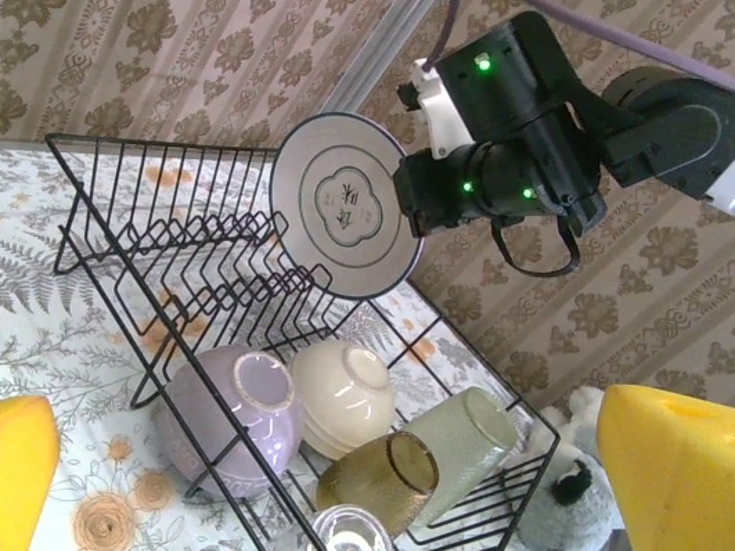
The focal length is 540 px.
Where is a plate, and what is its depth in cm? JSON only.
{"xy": [341, 222], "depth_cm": 58.0}
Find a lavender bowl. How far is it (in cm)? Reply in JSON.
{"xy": [255, 384], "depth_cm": 39.4}
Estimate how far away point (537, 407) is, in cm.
82.7
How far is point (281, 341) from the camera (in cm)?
58.7
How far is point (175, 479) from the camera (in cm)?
40.0
